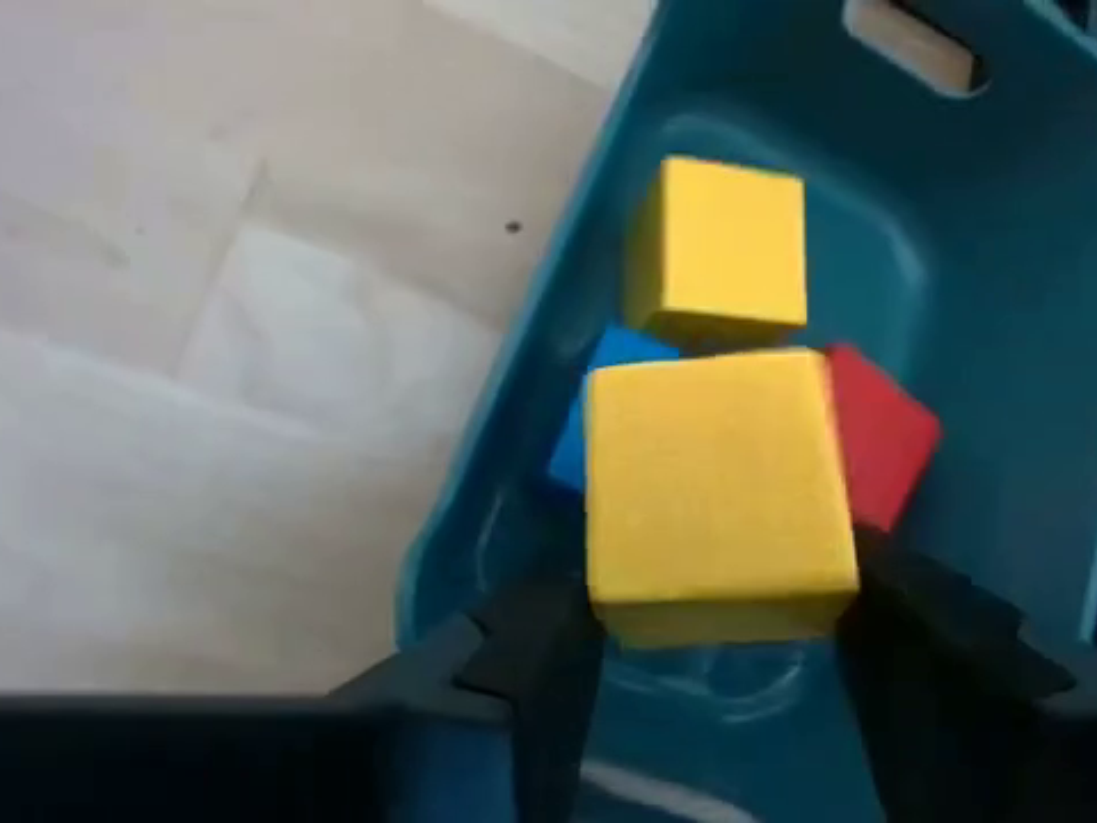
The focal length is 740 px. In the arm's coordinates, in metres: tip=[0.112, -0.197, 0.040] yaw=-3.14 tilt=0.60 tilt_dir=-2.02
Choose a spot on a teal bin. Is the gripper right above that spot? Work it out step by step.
Teal bin: pixel (990, 193)
Going straight down, the gripper lands at: (719, 539)
Error right in the picture ≈ 0.077 m
Error up in the picture ≈ 0.078 m
Picture right, in the arm's axes = (cos(yaw), sin(yaw)) = (cos(-3.14), sin(-3.14)) = (-1.000, -0.002)
Picture up, in the arm's axes = (-sin(yaw), cos(yaw)) = (0.002, -1.000)
Move = error right × picture right + error up × picture up = 0.077 × (-1.000, -0.002) + 0.078 × (0.002, -1.000) = (-0.077, -0.078) m
Target = tip + move = (0.112, -0.197) + (-0.077, -0.078) = (0.035, -0.275) m
Length of the move = √((-0.077)² + (-0.078)²) = 0.110 m
Lined up (within 0.02 m)? 0.110 ≥ 0.02, so no
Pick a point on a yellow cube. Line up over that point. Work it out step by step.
Yellow cube: pixel (716, 236)
Going straight down, the gripper lands at: (719, 539)
Error right in the picture ≈ 0.008 m
Error up in the picture ≈ 0.056 m
Picture right, in the arm's axes = (cos(yaw), sin(yaw)) = (cos(-3.14), sin(-3.14)) = (-1.000, -0.002)
Picture up, in the arm's axes = (-sin(yaw), cos(yaw)) = (0.002, -1.000)
Move = error right × picture right + error up × picture up = 0.008 × (-1.000, -0.002) + 0.056 × (0.002, -1.000) = (-0.008, -0.056) m
Target = tip + move = (0.112, -0.197) + (-0.008, -0.056) = (0.104, -0.253) m
Length of the move = √((-0.008)² + (-0.056)²) = 0.057 m
Lined up before the move (within 0.02 m)? 0.057 ≥ 0.02, so no
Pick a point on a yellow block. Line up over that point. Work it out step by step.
Yellow block: pixel (721, 549)
Going straight down, the gripper lands at: (719, 539)
Error right in the picture ≈ -0.008 m
Error up in the picture ≈ -0.001 m
Picture right, in the arm's axes = (cos(yaw), sin(yaw)) = (cos(-3.14), sin(-3.14)) = (-1.000, -0.002)
Picture up, in the arm's axes = (-sin(yaw), cos(yaw)) = (0.002, -1.000)
Move = error right × picture right + error up × picture up = -0.008 × (-1.000, -0.002) + (-0.001) × (0.002, -1.000) = (0.008, 0.001) m
Target = tip + move = (0.112, -0.197) + (0.008, 0.001) = (0.120, -0.196) m
Length of the move = √(0.008² + 0.001²) = 0.008 m
Lined up before the move (within 0.02 m)? 0.008 < 0.02, so yes
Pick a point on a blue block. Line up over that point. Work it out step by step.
Blue block: pixel (625, 346)
Going straight down, the gripper lands at: (719, 539)
Error right in the picture ≈ -0.009 m
Error up in the picture ≈ 0.034 m
Picture right, in the arm's axes = (cos(yaw), sin(yaw)) = (cos(-3.14), sin(-3.14)) = (-1.000, -0.002)
Picture up, in the arm's axes = (-sin(yaw), cos(yaw)) = (0.002, -1.000)
Move = error right × picture right + error up × picture up = -0.009 × (-1.000, -0.002) + 0.034 × (0.002, -1.000) = (0.009, -0.034) m
Target = tip + move = (0.112, -0.197) + (0.009, -0.034) = (0.121, -0.231) m
Length of the move = √(0.009² + (-0.034)²) = 0.035 m
Lined up before the move (within 0.02 m)? 0.035 ≥ 0.02, so no
